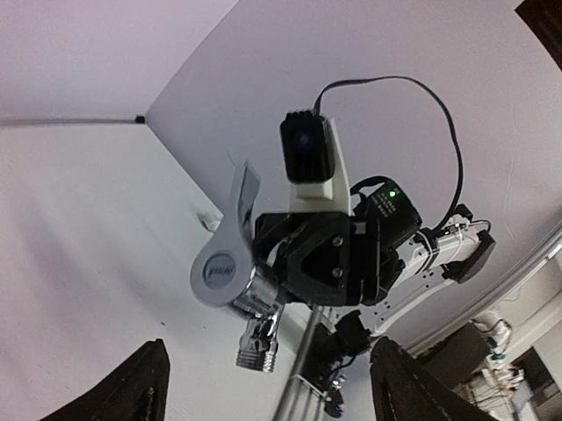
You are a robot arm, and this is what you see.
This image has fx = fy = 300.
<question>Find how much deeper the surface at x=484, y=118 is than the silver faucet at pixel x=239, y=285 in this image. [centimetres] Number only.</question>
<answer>43.8</answer>
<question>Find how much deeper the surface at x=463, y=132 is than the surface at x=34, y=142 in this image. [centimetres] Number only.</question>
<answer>17.6</answer>
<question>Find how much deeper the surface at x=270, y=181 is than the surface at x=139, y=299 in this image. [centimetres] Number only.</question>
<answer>35.1</answer>
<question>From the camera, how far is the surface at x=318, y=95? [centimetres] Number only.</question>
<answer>68.7</answer>
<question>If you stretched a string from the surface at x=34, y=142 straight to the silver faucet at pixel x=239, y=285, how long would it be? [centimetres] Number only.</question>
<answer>54.0</answer>
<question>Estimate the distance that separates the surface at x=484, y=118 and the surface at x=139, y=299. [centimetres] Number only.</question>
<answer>81.7</answer>
